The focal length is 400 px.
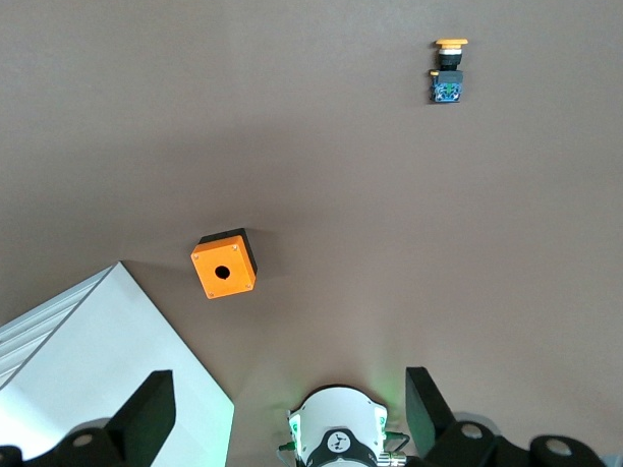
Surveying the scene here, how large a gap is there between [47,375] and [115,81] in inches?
14.72

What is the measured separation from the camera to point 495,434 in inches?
4.08

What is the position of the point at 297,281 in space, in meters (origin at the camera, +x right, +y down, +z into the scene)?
(-0.022, 0.079, 0.653)

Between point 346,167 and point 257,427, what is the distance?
0.553m

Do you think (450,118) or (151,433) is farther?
(450,118)

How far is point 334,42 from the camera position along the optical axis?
512 millimetres

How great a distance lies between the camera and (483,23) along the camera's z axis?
504 mm

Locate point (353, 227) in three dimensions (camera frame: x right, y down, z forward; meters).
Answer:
(0.066, -0.010, 0.615)

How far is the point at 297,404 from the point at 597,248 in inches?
23.39

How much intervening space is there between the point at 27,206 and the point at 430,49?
0.627 m

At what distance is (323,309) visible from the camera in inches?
26.56

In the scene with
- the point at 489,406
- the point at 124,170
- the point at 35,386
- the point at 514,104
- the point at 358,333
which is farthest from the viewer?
the point at 489,406

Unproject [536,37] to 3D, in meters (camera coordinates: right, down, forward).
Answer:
(0.297, -0.259, 0.509)

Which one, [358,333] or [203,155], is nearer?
[203,155]

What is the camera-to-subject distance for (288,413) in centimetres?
77.0

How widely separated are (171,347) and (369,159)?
439 millimetres

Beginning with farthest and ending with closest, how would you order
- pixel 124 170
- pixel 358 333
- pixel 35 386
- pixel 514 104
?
pixel 358 333
pixel 124 170
pixel 514 104
pixel 35 386

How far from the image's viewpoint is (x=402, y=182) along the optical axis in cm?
58.7

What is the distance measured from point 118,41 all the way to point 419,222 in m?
0.491

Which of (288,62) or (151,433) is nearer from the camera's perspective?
(151,433)

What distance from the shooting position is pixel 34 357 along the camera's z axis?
416 mm

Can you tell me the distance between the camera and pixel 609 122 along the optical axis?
55.2 centimetres

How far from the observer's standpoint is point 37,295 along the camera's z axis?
25.90 inches
